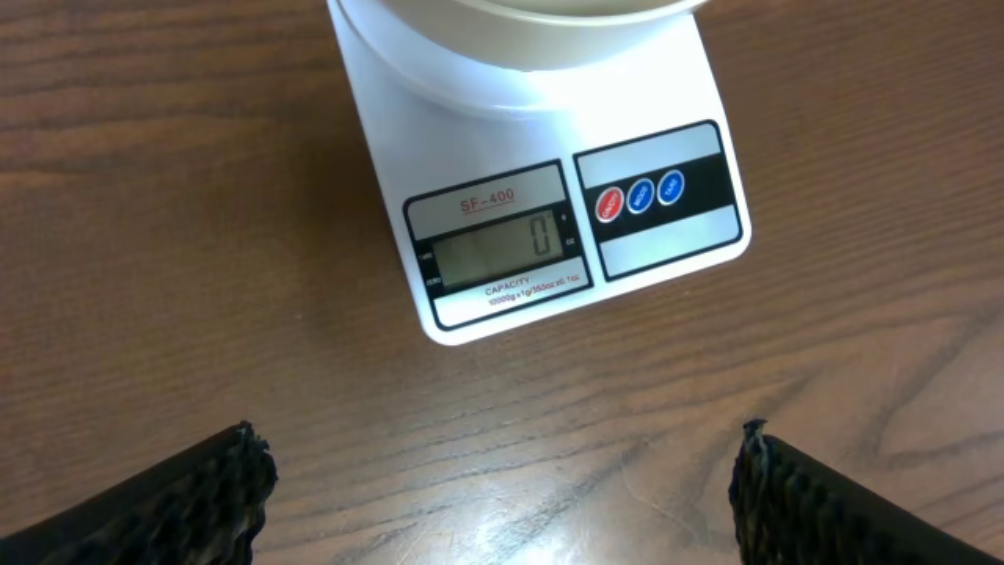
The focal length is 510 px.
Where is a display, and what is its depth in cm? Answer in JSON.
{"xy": [496, 250], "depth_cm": 20.8}
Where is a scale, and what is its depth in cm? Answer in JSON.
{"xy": [559, 171], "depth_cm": 21.2}
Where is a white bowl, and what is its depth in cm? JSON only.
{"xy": [513, 38], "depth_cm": 14.0}
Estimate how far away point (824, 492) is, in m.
0.075
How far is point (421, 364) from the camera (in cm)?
21.8
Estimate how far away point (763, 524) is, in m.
0.092
